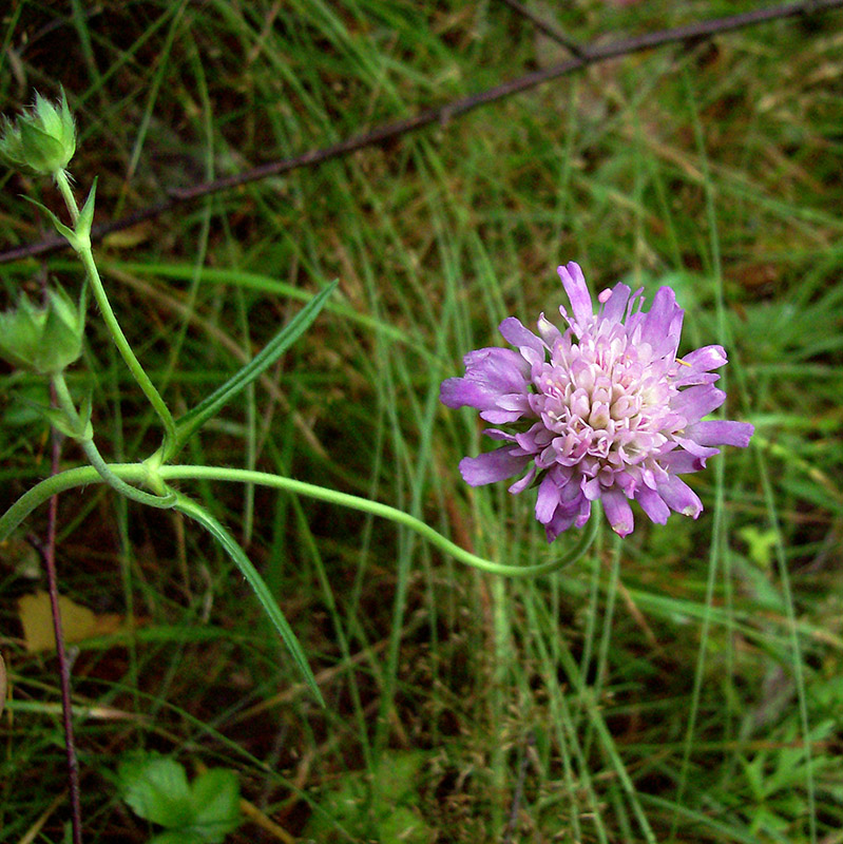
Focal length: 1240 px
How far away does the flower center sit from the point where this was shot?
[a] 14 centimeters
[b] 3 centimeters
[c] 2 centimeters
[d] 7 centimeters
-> a
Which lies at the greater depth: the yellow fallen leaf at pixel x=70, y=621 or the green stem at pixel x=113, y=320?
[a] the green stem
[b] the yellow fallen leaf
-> b
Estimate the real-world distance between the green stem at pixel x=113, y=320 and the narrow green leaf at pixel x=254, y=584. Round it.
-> 3 centimeters.
